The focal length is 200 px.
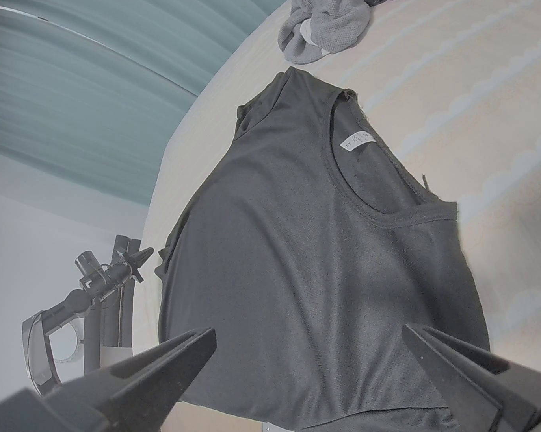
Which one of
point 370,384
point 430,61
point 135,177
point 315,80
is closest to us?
point 370,384

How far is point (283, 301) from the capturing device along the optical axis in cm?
19.6

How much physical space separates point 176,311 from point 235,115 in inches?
19.00

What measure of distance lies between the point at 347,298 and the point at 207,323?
9.45 inches

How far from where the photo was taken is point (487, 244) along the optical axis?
8.5 centimetres

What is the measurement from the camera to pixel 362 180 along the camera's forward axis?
0.171 m

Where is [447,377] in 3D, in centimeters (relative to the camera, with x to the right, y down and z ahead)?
(5.8, 5.5, 4.0)

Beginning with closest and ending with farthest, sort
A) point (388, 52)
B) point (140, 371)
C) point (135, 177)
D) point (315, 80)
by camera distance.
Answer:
point (140, 371) → point (388, 52) → point (315, 80) → point (135, 177)

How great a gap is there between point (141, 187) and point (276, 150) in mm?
2492

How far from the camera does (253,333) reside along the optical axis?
8.41 inches

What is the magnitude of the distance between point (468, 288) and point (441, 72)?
0.205 metres

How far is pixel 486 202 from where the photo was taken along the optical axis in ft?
0.300

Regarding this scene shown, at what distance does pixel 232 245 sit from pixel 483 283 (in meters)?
0.286

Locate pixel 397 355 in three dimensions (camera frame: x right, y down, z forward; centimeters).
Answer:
(8.5, 9.7, 10.4)

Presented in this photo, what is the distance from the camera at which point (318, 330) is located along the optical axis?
6.16 inches

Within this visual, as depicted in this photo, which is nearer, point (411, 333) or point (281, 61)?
point (411, 333)

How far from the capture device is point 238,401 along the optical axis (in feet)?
0.660

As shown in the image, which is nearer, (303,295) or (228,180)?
(303,295)

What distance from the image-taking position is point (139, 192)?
2.306 meters

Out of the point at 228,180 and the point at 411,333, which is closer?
the point at 411,333

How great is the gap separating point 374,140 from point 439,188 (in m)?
0.080

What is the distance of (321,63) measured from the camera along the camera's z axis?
0.958 ft

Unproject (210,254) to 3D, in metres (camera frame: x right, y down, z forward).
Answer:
(-0.104, 0.064, 0.343)
